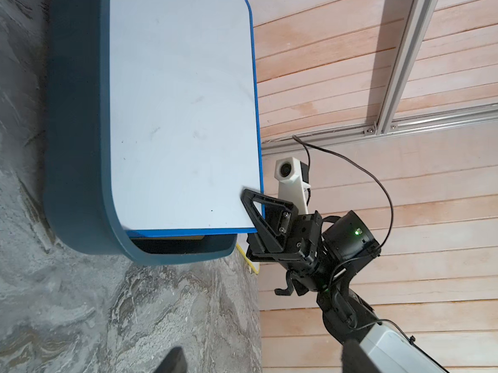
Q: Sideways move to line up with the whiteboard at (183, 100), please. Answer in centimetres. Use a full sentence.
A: To line the gripper up with the whiteboard, it needs to move 7.3 cm left.
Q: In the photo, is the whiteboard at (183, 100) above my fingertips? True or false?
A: True.
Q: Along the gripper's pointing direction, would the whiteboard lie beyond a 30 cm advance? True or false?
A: false
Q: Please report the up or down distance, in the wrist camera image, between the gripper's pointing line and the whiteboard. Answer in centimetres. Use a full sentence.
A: The TCP, moving up or down in the tool frame to center on the whiteboard, needs to go 4.2 cm up.
